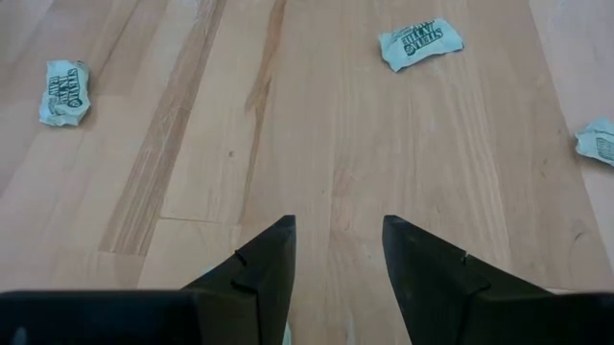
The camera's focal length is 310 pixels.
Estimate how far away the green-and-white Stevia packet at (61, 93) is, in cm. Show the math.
Physical span ≈ 2.8 cm
Opposite edges: (43, 93), (86, 93)
Span in the image = 86 - 43 = 43 px
Distance = focal length * physical span / span in the image = 310 * 2.8 / 43 = 20.2 cm
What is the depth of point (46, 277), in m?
0.154
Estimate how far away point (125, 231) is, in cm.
16.4
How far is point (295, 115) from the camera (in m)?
0.195
